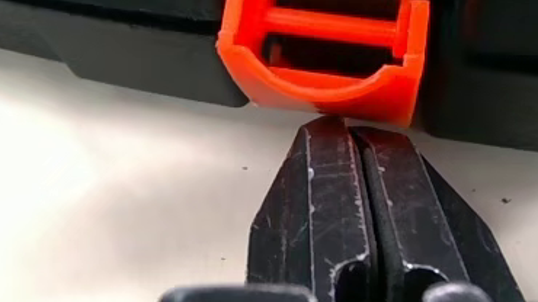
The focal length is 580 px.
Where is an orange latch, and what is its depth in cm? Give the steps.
Position in the image: (274, 82)
Edge pixels: (223, 19), (425, 48)
Apparent size = sqrt((425 - 223)**2 + (48 - 19)**2) = 204 px
Physical size ~ 2.7 cm
Distance from the camera = focal length * physical size / apparent size = 580 * 2.7 / 204 = 7.7 cm
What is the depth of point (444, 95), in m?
0.091
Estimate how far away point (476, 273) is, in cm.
6.2
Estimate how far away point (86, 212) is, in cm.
11.1
